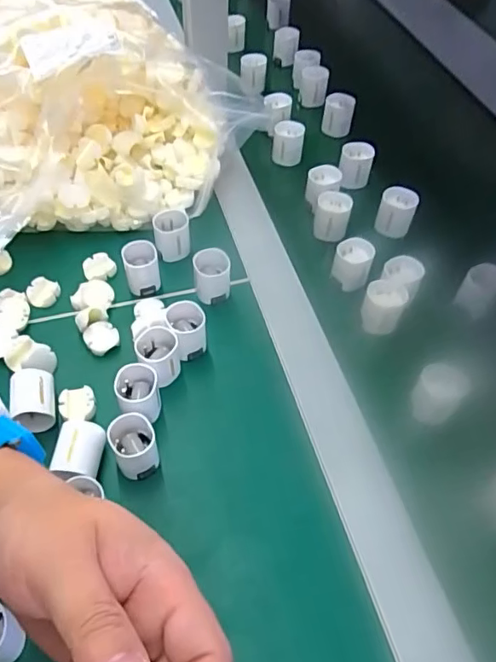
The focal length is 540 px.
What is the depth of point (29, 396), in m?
0.37
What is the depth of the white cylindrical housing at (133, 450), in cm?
35.6
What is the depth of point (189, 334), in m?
0.39
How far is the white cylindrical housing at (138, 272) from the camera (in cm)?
44.9
